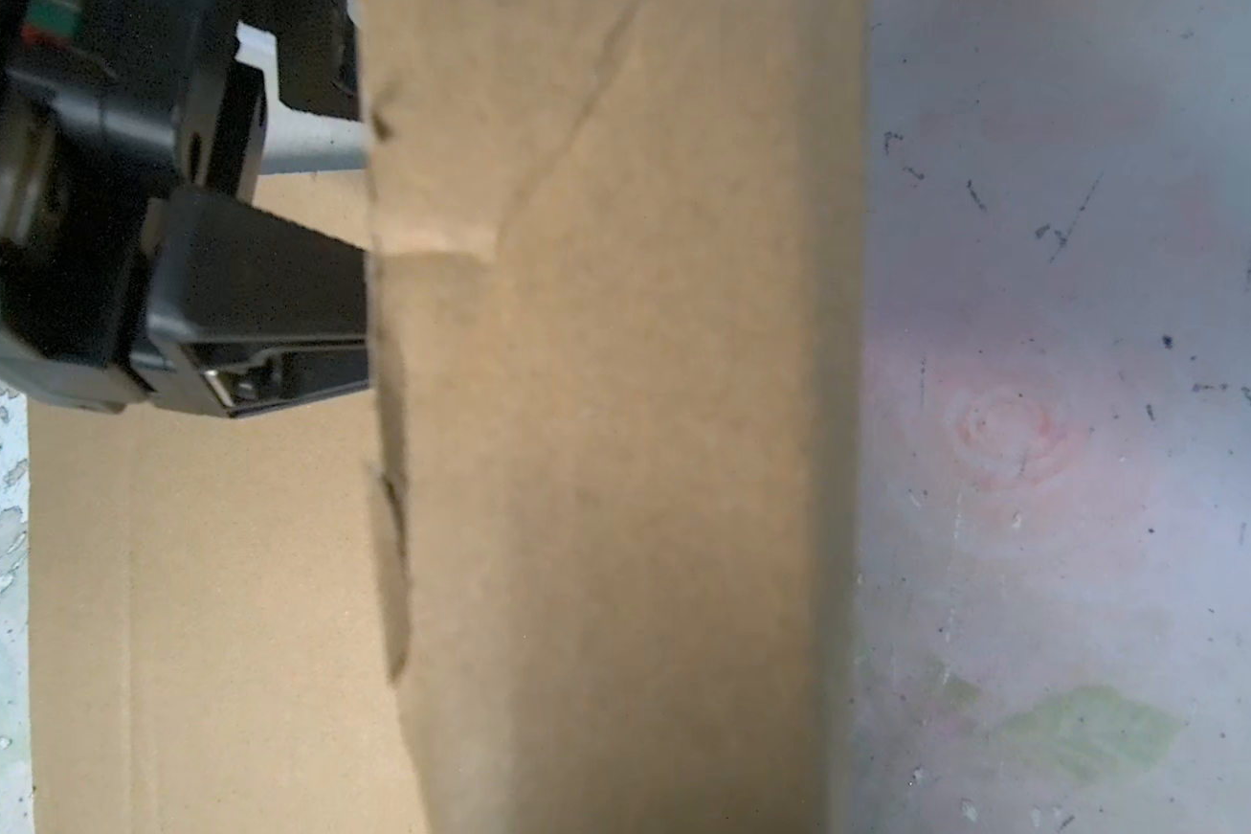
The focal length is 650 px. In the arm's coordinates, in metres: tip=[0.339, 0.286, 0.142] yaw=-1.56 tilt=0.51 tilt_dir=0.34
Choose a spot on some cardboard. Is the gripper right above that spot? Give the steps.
Cardboard: at (616, 87)
Going straight down, the gripper lands at: (693, 596)
Error right in the picture ≈ 0.007 m (as if seen from straight overhead; perspective puts the point's pixel left of the landing spot)
Error up in the picture ≈ 0.076 m
Picture right, in the arm's axes = (cos(yaw), sin(yaw)) = (cos(-1.56), sin(-1.56)) = (0.011, -1.000)
Picture up, in the arm's axes = (-sin(yaw), cos(yaw)) = (1.000, 0.011)
Move = error right * picture right + error up * picture up = 0.007 * (0.011, -1.000) + 0.076 * (1.000, 0.011) = (0.076, -0.006) m
Target = tip + move = (0.339, 0.286) + (0.076, -0.006) = (0.415, 0.280) m
Distance to move = sqrt(0.076^2 + (-0.006)^2) = 0.076 m
Lined up (within 0.02 m)? 0.076 >= 0.02, so no
